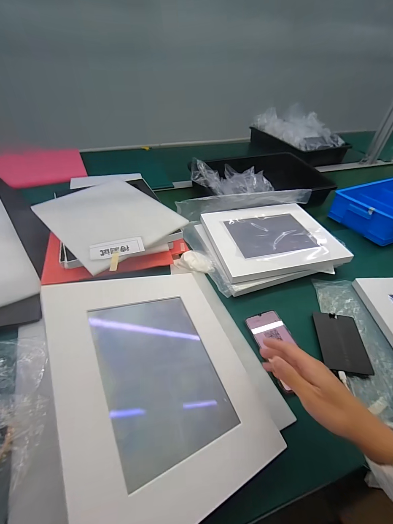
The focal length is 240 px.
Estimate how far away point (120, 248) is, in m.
0.503
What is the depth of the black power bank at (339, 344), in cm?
46.8
